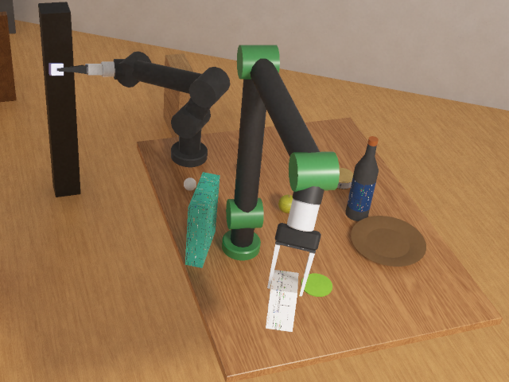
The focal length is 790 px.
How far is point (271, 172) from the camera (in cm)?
275.6
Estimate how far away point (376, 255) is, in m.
2.45
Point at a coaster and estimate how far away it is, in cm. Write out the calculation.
Location: (317, 285)
Edges: (306, 281), (331, 289)
Apparent size = sqrt((331 - 306)**2 + (289 - 281)**2) = 26 px
Actual size ~ 7.7 cm
Depth = focal length * actual size / apparent size = 790 * 7.7 / 26 = 234.0 cm
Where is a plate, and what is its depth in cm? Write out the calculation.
Location: (388, 241)
Edges: (351, 230), (425, 251)
Apparent size = sqrt((425 - 351)**2 + (251 - 230)**2) = 77 px
Actual size ~ 23.8 cm
Depth = focal length * actual size / apparent size = 790 * 23.8 / 77 = 244.2 cm
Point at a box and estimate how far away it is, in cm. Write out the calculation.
Location: (282, 301)
Edges: (270, 299), (295, 302)
Apparent size = sqrt((295 - 270)**2 + (302 - 299)**2) = 25 px
Actual size ~ 5.7 cm
Depth = focal length * actual size / apparent size = 790 * 5.7 / 25 = 180.1 cm
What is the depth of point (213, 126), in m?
4.63
